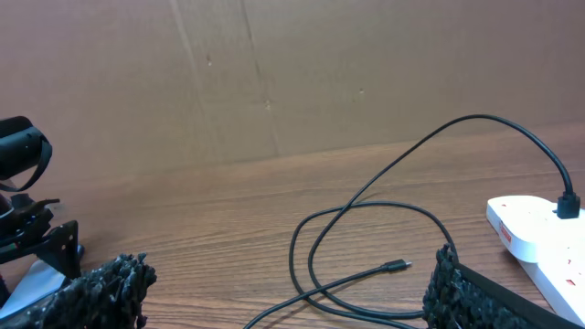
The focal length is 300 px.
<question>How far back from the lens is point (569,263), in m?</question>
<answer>That's 0.249 m.</answer>
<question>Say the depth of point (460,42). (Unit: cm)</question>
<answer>Point (460,42) sits about 50.9 cm away.</answer>
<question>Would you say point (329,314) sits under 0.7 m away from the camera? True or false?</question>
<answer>True</answer>
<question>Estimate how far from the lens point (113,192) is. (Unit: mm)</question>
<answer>682 mm.</answer>
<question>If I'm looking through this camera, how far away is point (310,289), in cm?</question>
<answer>It's about 31.7 cm away.</answer>
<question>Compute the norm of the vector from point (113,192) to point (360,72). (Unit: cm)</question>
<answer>The distance is about 60.4 cm.</answer>
